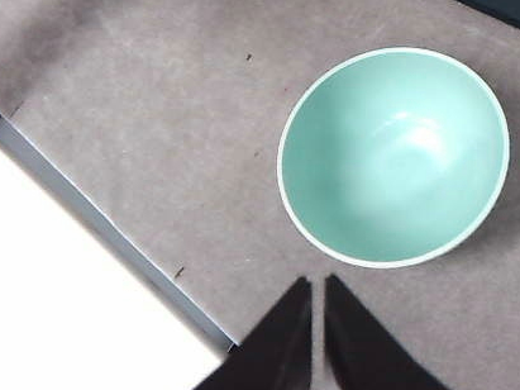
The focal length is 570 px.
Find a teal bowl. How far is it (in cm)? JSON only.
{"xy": [394, 156], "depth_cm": 34.4}
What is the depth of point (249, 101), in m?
0.399
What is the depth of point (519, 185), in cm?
31.7
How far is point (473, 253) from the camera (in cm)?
31.3
